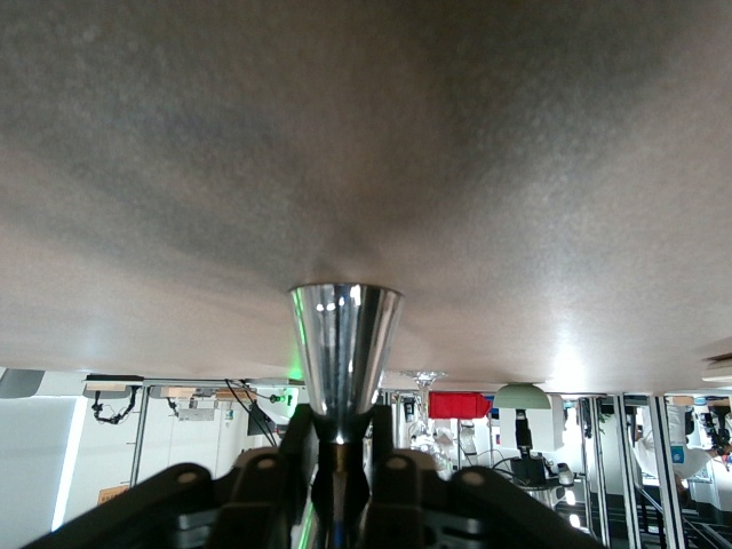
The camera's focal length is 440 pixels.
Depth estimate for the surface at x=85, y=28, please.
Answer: ~4.2 centimeters.
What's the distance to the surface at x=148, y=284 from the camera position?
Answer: ~14.0 centimeters.
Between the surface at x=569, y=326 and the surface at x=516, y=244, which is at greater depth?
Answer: The surface at x=569, y=326.
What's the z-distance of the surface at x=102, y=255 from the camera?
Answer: ~11.1 centimeters.
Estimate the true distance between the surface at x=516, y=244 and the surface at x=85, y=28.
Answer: ~8.4 centimeters.
